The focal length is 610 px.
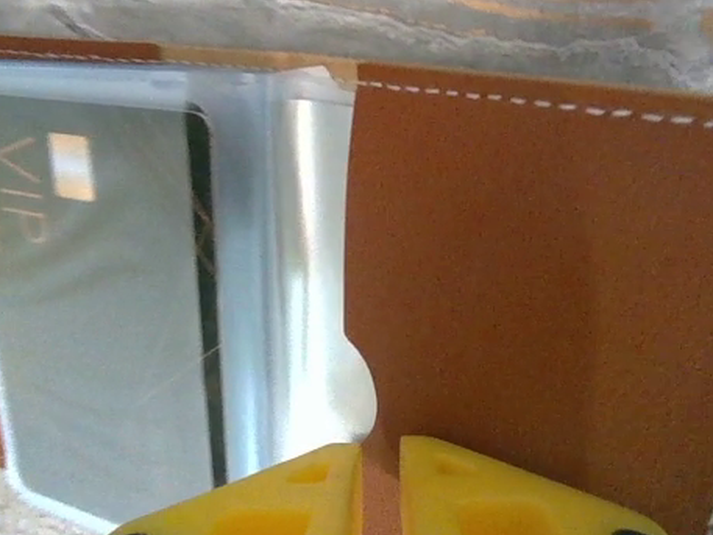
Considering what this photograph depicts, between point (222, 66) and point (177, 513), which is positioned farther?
point (222, 66)

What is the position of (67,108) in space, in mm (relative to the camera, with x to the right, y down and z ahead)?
(-46, -26, 97)

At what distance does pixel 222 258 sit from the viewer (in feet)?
0.31

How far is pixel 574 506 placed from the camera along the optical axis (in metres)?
0.07

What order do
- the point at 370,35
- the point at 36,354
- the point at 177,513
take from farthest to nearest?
the point at 36,354 → the point at 370,35 → the point at 177,513

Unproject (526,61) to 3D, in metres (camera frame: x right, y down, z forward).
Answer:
(0.024, -0.029, 0.085)

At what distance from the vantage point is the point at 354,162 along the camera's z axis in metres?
0.09

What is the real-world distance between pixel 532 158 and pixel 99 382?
3.42 inches

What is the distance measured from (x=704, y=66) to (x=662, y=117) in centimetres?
1.5

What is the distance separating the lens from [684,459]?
0.257 feet

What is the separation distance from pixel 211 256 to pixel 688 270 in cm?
6.7

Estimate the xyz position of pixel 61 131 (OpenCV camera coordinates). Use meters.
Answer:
(-0.048, -0.022, 0.099)

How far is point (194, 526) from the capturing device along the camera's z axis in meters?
0.07

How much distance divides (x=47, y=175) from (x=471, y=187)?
72mm

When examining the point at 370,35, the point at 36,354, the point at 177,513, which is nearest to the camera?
the point at 177,513

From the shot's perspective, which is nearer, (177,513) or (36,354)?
(177,513)

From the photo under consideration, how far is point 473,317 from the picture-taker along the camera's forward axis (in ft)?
0.28

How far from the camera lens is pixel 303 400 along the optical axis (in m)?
0.10

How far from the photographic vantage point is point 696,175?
69 mm

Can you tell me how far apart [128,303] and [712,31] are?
0.316 ft

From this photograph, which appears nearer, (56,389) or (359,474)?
(359,474)

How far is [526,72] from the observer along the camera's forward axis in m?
0.09
